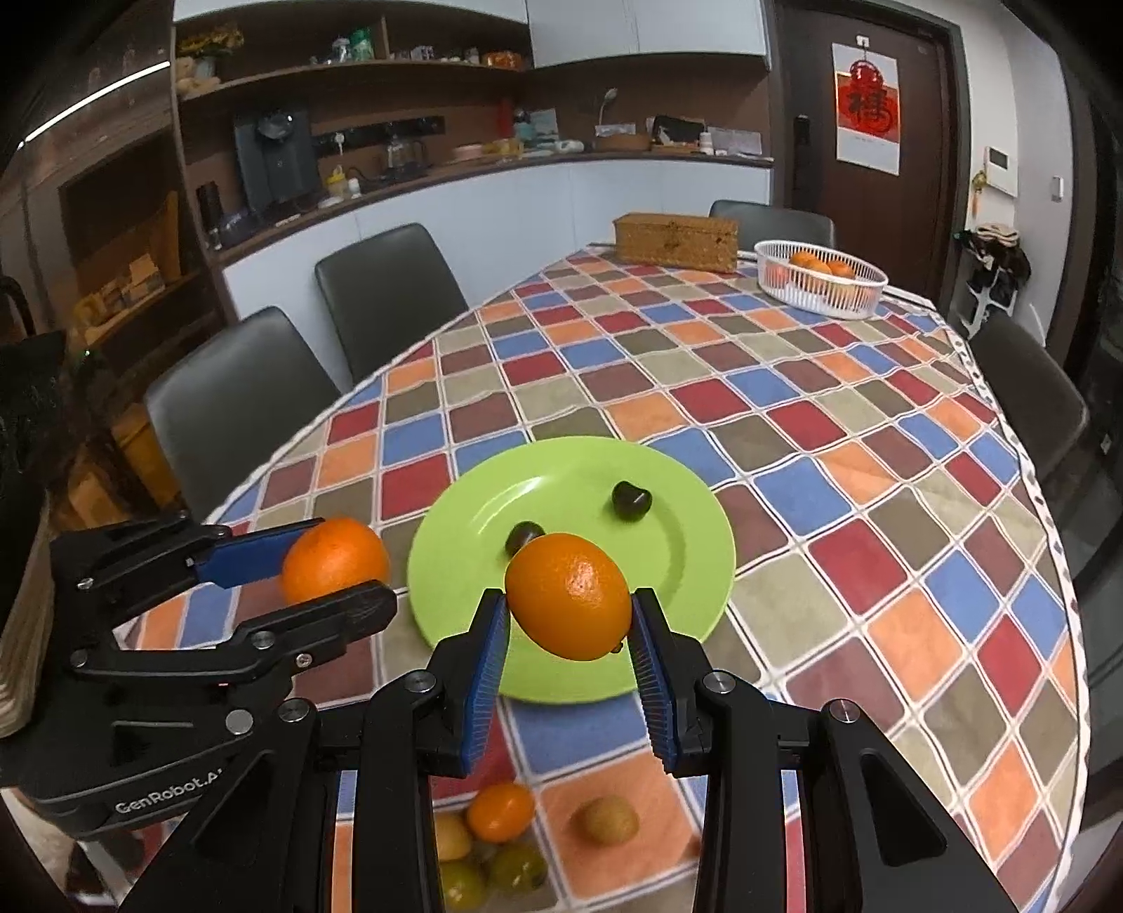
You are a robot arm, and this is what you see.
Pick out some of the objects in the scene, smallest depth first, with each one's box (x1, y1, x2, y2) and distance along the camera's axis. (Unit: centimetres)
- small yellow fruit: [434, 812, 472, 862]; 15.1 cm
- small yellow fruit: [577, 796, 640, 846]; 15.6 cm
- green plate: [408, 437, 735, 704]; 28.1 cm
- dark cherry: [505, 521, 545, 558]; 28.5 cm
- dark cherry: [611, 480, 653, 521]; 30.2 cm
- dark gray chair: [145, 307, 340, 520]; 62.8 cm
- white plastic basket: [755, 240, 889, 319]; 63.1 cm
- brown wicker box: [614, 213, 738, 272]; 73.2 cm
- dark gray chair: [709, 199, 835, 251]; 93.1 cm
- dark gray chair: [315, 223, 467, 382]; 93.5 cm

